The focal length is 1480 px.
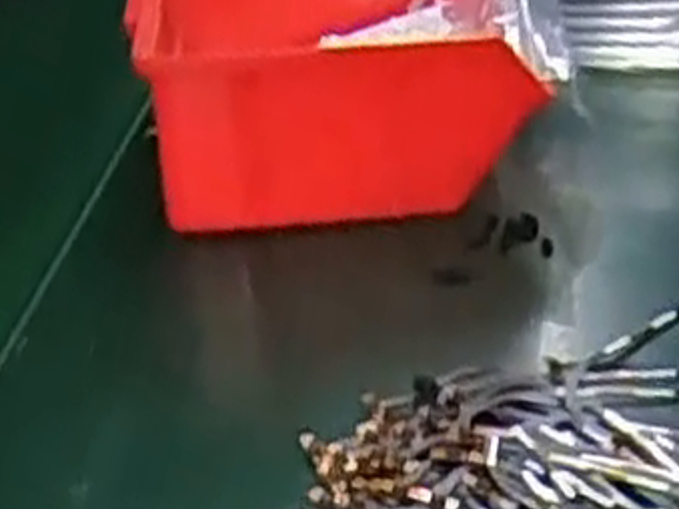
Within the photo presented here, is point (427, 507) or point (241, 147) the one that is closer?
point (427, 507)

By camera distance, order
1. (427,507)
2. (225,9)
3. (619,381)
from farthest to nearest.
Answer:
(225,9), (619,381), (427,507)

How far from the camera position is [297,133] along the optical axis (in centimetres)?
46.7

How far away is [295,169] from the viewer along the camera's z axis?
476mm

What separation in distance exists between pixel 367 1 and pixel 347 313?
0.508ft

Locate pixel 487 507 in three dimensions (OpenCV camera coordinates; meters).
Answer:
(0.037, 0.063, 0.367)

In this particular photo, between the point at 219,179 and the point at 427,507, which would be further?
the point at 219,179

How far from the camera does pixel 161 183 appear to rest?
49.4 cm

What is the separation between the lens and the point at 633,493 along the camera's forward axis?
364 millimetres

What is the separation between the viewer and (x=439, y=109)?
464mm

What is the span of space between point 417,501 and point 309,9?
0.830ft

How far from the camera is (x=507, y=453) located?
382 millimetres

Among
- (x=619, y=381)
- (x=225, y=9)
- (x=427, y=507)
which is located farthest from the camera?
(x=225, y=9)

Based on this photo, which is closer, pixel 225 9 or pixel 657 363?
pixel 657 363

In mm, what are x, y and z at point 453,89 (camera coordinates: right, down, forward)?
(36, -52, 462)

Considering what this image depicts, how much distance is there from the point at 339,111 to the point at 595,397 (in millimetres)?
124

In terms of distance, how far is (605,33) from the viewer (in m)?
0.575

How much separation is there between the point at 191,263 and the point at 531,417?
0.143 meters

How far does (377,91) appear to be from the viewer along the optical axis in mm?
459

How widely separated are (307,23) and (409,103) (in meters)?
0.121

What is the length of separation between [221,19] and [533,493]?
0.854ft

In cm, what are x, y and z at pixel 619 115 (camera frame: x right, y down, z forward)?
(10.7, -5.3, 56.4)

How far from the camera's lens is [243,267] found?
0.487 meters
